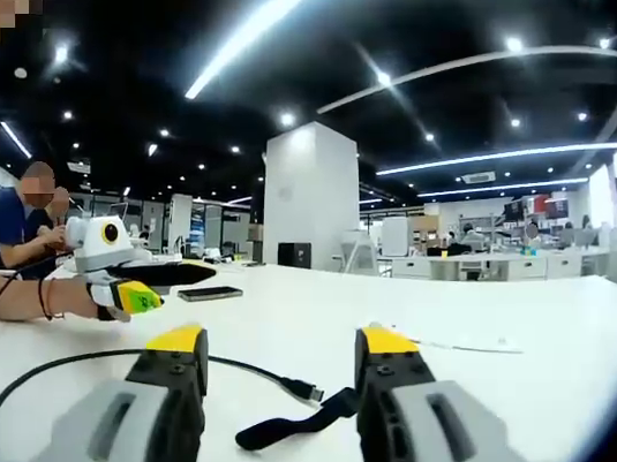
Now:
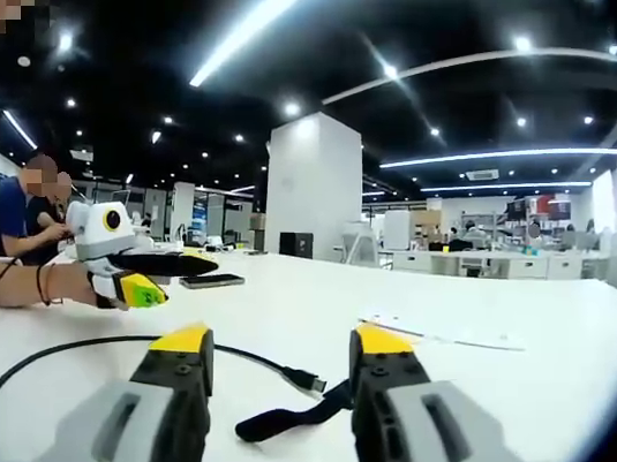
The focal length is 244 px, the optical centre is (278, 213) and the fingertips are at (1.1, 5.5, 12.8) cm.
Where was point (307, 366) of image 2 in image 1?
[304, 376]
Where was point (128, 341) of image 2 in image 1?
[128, 354]
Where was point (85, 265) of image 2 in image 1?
[85, 277]
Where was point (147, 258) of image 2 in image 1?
[145, 269]
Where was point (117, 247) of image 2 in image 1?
[115, 259]
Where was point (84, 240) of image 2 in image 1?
[83, 253]
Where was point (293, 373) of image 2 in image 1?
[291, 384]
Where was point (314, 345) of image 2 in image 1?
[313, 353]
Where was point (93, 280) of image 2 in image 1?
[92, 290]
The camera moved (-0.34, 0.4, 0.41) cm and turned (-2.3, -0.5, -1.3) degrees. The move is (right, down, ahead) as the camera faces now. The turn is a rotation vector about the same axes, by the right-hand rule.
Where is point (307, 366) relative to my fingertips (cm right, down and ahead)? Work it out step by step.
Same point in image 1: (304, 376)
Lens distortion: too large to triangulate
Depth by eye ≈ 22.6 cm
Right of the camera ≈ 3.2 cm
Down from the camera ≈ 16.6 cm
From the fingertips = (right, down, depth) − fingertips = (3.2, 16.6, 22.6) − (1.1, 5.5, 12.8) = (2.1, 11.1, 9.8) cm
Would closing now pinch that exact spot? no
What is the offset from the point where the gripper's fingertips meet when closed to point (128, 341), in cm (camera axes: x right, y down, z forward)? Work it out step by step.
Same point in image 1: (128, 354)
Lens distortion: too large to triangulate
Depth by eye ≈ 22.0 cm
Right of the camera ≈ -17.8 cm
Down from the camera ≈ 15.3 cm
From the fingertips = (right, down, depth) − fingertips = (-17.8, 15.3, 22.0) − (1.1, 5.5, 12.8) = (-18.9, 9.8, 9.2) cm
Would closing now pinch that exact spot? no
